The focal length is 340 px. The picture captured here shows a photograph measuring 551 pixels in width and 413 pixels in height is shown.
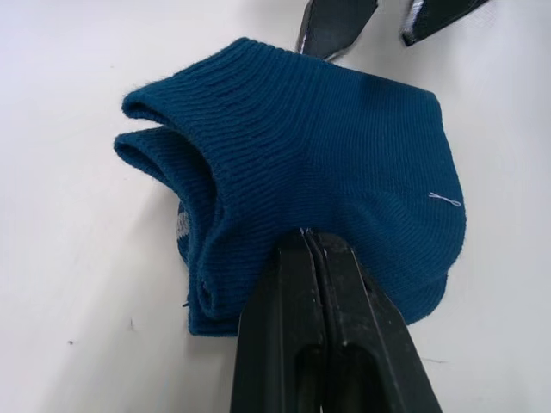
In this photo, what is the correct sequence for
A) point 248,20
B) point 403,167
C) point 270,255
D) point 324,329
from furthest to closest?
point 248,20 → point 403,167 → point 270,255 → point 324,329

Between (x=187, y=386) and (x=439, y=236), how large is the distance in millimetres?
85

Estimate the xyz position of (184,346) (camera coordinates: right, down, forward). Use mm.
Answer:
(-28, 43, 102)

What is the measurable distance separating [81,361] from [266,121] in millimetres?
90

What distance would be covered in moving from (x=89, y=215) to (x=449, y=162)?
5.27 inches

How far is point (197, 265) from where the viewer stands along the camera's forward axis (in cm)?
7.7

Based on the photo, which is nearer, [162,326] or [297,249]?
[297,249]

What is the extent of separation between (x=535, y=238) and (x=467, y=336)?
0.157ft

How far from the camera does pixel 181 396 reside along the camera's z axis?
0.095 meters

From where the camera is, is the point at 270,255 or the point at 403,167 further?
the point at 403,167

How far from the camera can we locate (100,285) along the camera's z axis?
0.114 metres

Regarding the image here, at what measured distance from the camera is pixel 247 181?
0.257 ft

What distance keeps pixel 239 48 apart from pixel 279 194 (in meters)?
0.042

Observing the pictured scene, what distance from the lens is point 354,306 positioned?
6.1 cm

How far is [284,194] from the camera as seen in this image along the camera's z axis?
90 millimetres

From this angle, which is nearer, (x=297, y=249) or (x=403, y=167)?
(x=297, y=249)

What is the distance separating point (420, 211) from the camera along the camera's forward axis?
0.104 meters

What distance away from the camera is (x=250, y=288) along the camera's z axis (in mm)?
80

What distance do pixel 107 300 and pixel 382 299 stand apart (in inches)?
3.55

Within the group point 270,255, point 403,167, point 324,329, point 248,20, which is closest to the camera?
point 324,329

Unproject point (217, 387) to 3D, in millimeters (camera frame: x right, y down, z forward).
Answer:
(-17, 52, 95)

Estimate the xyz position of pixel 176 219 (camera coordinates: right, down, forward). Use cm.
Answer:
(-3.7, 0.6, 12.6)

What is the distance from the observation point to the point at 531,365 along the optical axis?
0.328 ft
